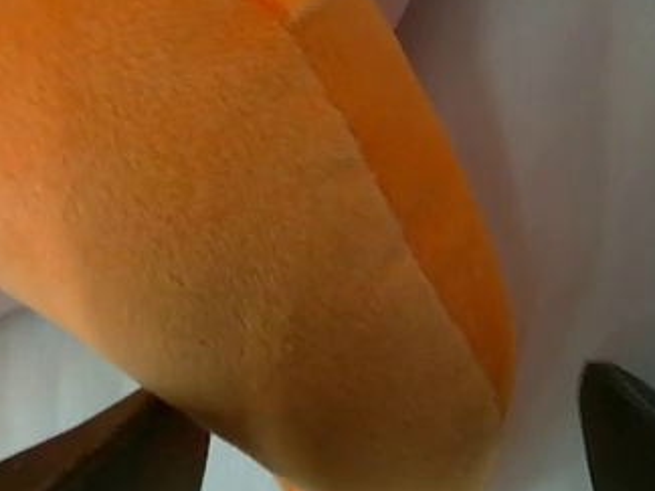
hey which is further back, the spot at pixel (x=474, y=93) or the spot at pixel (x=108, y=489)
The spot at pixel (x=474, y=93).
Which one is closer up, the spot at pixel (x=340, y=435) or the spot at pixel (x=647, y=1)?
The spot at pixel (x=340, y=435).
Pick the farther one: the spot at pixel (x=409, y=126) or the spot at pixel (x=486, y=47).
The spot at pixel (x=486, y=47).
